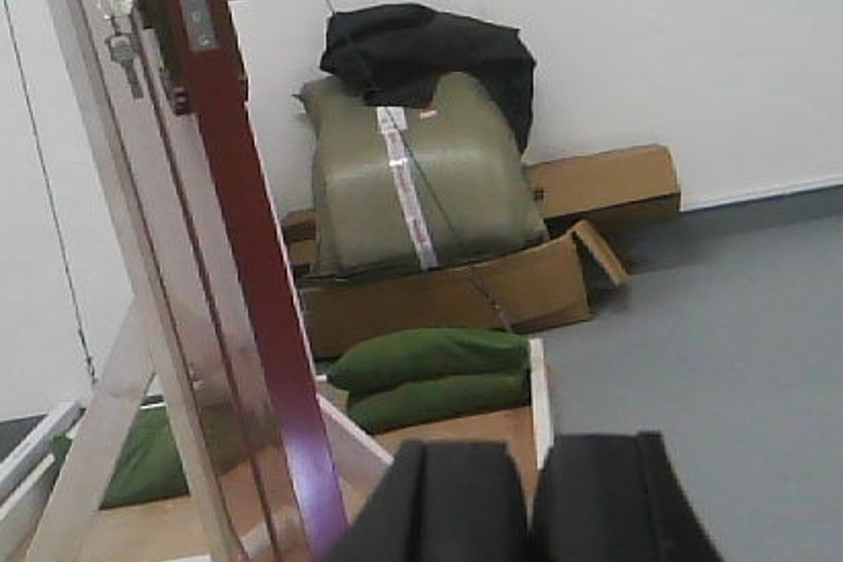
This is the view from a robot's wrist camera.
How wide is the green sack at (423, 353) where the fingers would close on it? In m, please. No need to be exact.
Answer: 0.1
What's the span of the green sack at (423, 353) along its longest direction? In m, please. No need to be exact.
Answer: 0.4
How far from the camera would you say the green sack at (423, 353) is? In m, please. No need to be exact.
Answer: 2.2
